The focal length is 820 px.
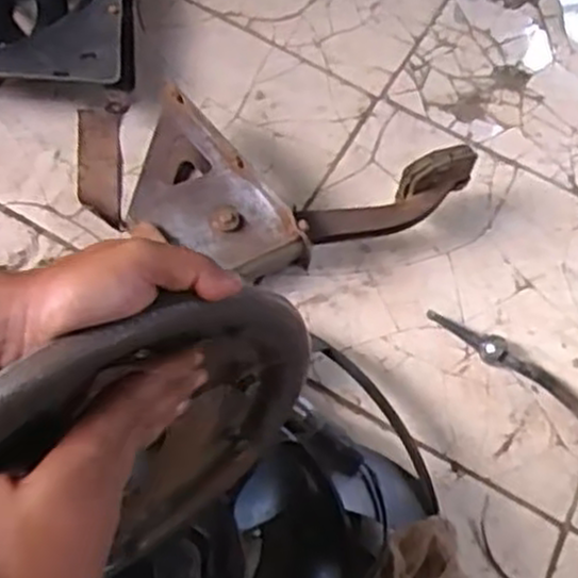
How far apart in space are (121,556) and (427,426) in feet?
1.218

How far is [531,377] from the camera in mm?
890

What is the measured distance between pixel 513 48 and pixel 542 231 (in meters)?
0.288

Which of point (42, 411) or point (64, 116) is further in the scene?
point (64, 116)

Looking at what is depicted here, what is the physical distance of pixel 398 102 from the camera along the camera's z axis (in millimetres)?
1043

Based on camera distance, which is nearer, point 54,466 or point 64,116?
point 54,466

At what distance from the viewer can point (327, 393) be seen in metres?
0.844

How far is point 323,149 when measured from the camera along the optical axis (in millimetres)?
982

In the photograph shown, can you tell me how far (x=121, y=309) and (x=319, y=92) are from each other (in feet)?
2.291

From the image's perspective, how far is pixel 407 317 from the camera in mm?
900

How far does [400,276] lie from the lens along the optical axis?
0.924m

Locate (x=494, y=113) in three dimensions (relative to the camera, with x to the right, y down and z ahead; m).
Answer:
(0.265, -0.227, 1.064)

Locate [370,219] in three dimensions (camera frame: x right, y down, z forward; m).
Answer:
(0.087, -0.074, 0.876)

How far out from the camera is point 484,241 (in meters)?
0.971

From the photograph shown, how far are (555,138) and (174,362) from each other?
2.569ft

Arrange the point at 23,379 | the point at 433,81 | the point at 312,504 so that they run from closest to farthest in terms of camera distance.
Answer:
the point at 23,379
the point at 312,504
the point at 433,81

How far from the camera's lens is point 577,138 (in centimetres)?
105.7

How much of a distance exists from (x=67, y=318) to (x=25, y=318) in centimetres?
1.9

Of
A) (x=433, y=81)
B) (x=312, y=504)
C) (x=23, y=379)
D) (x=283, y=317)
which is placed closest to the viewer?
(x=23, y=379)

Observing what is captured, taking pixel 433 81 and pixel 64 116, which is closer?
pixel 64 116

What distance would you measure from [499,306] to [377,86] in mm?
324

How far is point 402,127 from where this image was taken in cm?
102.9

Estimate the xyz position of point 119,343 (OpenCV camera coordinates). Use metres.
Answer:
(-0.082, 0.026, 0.390)
